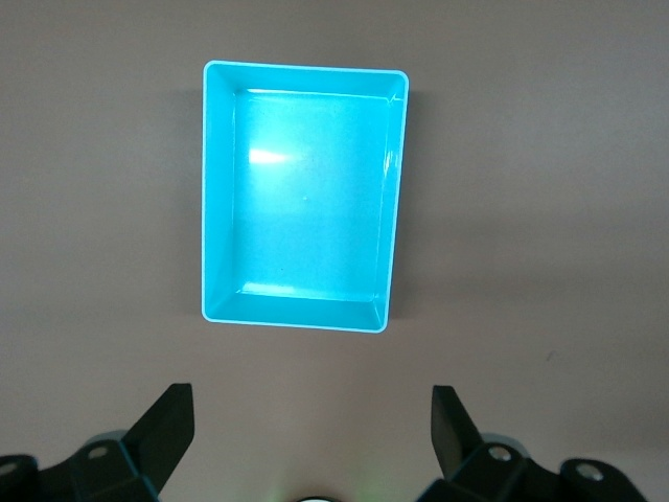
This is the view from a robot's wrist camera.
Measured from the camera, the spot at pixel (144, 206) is 600 mm away.
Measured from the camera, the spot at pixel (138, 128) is 579 mm away.
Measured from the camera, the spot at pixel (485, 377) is 644 mm away.
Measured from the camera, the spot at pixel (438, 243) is 606 mm away.
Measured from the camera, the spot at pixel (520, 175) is 586 mm away.
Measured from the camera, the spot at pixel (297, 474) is 680 mm away.
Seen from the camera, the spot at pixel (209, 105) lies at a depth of 488 mm.
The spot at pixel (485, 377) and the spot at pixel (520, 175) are 318 mm apart.
